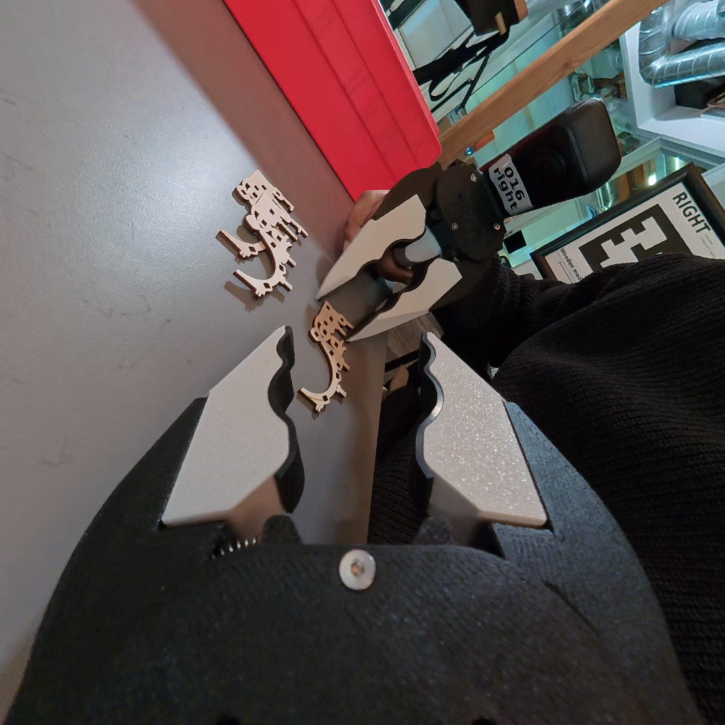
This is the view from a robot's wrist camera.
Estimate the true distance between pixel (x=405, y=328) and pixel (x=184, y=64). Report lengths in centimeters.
~148.4 centimeters.
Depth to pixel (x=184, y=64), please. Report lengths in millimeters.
~188 millimeters.
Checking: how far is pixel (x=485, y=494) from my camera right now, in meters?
~0.066 meters.
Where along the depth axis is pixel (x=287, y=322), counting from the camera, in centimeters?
~17.9 centimeters.
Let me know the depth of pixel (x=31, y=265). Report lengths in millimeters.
~92 millimeters.
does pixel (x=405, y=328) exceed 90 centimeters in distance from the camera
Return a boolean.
True
